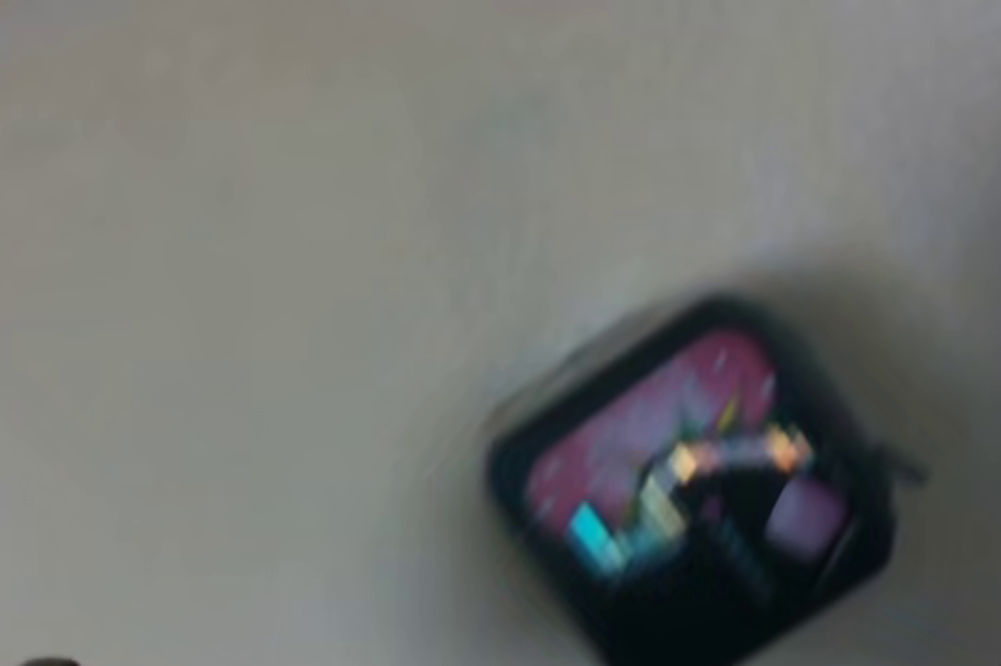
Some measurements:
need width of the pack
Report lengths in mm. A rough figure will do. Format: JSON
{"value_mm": 45}
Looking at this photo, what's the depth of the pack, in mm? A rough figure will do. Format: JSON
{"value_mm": 150}
